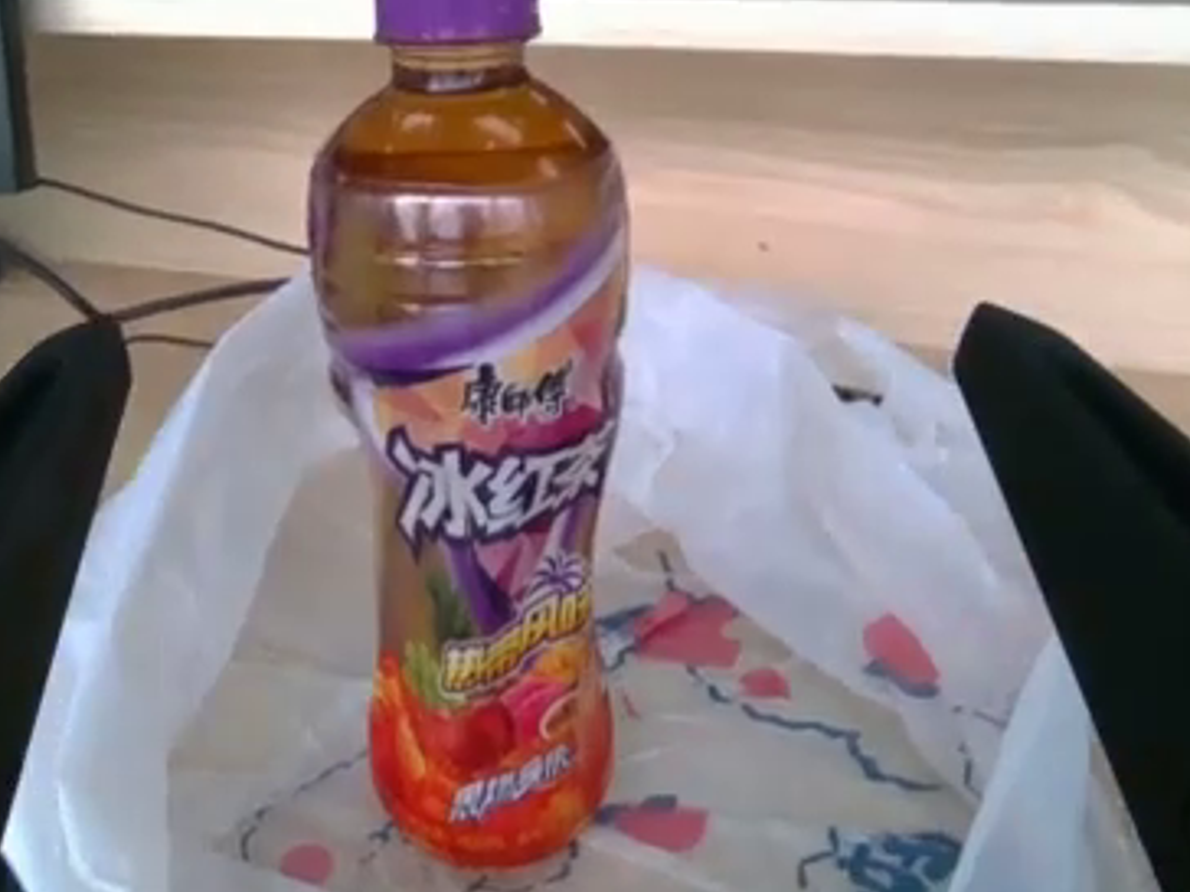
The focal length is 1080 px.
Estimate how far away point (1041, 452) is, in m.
0.104
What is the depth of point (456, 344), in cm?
19.6
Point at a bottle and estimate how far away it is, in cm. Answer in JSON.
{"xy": [465, 174], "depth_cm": 19.1}
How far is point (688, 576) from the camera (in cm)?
36.1
